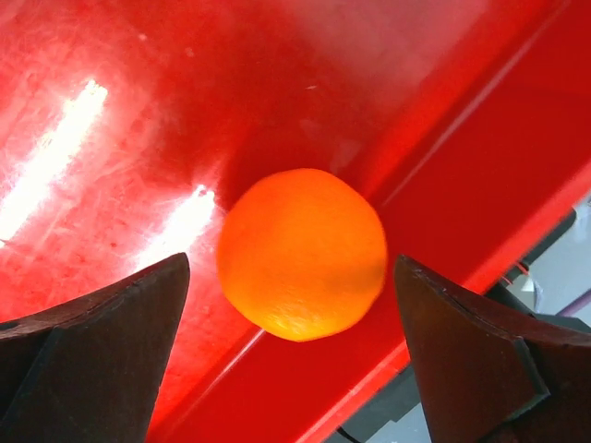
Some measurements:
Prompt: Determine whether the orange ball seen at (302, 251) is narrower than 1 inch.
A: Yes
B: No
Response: B

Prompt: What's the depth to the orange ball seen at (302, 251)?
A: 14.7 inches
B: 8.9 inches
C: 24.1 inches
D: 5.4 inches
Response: D

